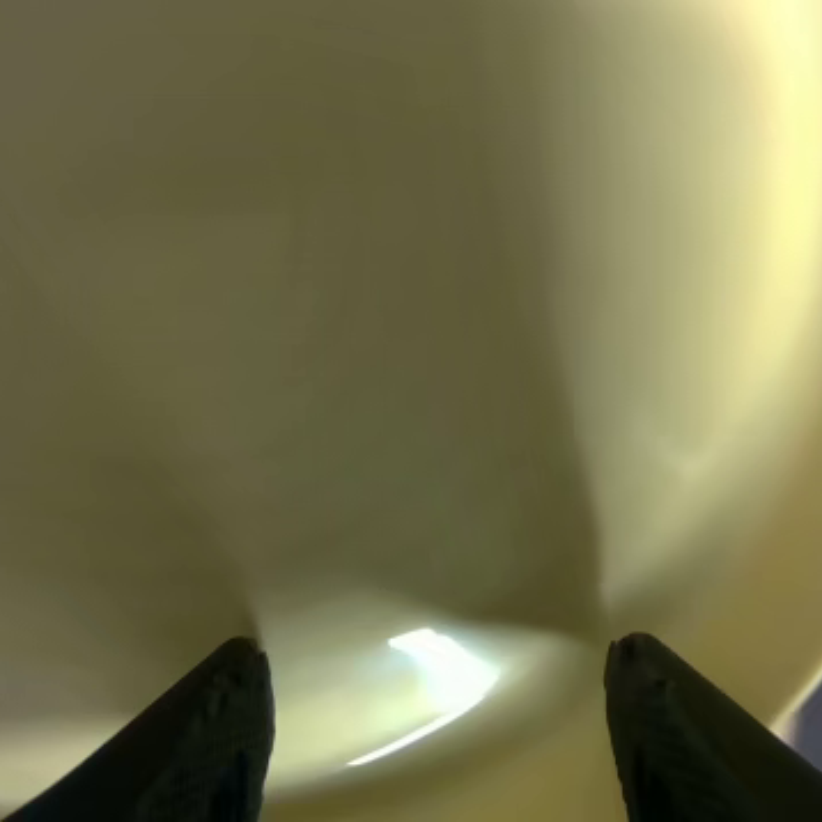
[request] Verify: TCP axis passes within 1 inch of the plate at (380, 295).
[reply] nope
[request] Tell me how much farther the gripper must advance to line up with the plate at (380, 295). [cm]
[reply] 1.4 centimetres more.
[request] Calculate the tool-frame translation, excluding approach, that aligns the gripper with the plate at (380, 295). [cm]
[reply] Go 0.5 centimetres to the left and 4.6 centimetres up.
